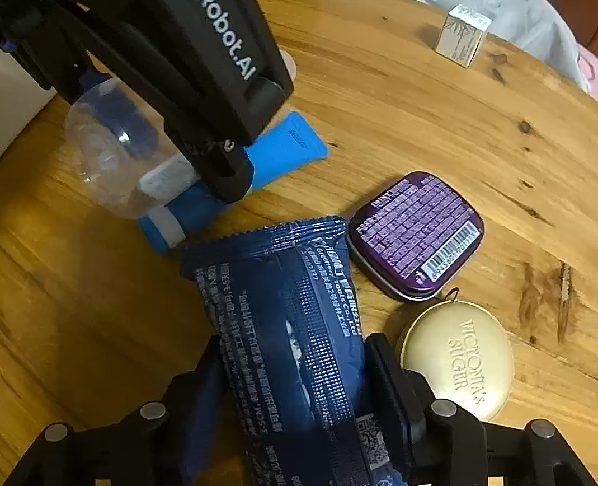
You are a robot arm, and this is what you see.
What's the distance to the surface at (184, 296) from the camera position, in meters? Its depth is about 0.134 m.
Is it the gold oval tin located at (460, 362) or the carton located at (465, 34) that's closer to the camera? The closer one is the gold oval tin.
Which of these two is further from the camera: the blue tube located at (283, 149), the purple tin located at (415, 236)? Looks like the blue tube.
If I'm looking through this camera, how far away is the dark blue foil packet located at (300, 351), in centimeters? Close to 9.5 cm.
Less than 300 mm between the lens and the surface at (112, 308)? Yep
